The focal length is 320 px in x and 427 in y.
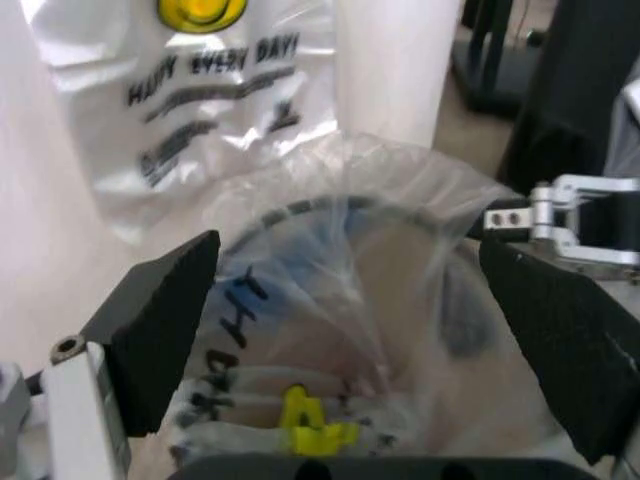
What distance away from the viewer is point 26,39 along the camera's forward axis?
286mm

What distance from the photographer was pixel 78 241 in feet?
1.243

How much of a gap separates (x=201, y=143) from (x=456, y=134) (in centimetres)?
82.5

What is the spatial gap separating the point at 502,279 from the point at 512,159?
73.6 centimetres

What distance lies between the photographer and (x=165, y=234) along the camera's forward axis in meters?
0.409

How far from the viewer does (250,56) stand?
0.381 metres

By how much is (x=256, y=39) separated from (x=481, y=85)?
916 millimetres

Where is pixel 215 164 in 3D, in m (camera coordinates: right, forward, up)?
(-0.135, 0.425, 0.077)

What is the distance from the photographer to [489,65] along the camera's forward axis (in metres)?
1.065

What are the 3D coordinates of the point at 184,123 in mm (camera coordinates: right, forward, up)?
(-161, 386, 107)

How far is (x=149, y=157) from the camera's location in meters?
0.357

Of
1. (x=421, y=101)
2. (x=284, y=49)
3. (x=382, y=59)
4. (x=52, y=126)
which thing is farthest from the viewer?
(x=421, y=101)

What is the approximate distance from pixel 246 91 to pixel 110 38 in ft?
0.479

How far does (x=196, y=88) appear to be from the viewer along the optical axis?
374 mm

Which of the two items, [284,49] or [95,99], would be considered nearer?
[95,99]

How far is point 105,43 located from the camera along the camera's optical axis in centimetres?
28.3

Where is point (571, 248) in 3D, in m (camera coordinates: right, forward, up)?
(0.147, 0.188, -0.002)

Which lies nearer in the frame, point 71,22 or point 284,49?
point 71,22

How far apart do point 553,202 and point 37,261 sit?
48.9cm

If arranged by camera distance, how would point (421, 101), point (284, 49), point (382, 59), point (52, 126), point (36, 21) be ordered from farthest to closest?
point (421, 101)
point (382, 59)
point (284, 49)
point (52, 126)
point (36, 21)

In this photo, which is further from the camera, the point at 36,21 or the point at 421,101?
the point at 421,101

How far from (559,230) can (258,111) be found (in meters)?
0.336

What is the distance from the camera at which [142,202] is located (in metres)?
0.358
